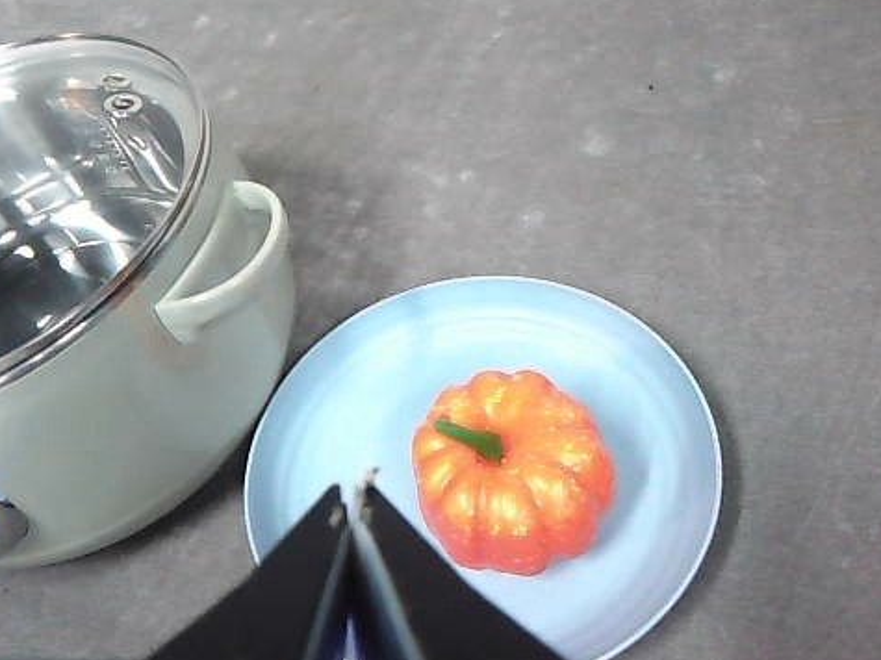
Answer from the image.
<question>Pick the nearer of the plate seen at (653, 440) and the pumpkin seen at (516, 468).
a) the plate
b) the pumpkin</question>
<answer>b</answer>
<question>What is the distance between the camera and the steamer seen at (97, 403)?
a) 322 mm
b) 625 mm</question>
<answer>a</answer>
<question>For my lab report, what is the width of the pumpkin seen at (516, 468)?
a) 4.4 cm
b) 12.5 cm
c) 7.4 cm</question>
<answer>c</answer>
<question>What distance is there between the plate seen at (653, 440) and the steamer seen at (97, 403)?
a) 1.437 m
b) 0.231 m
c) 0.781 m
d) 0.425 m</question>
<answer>b</answer>
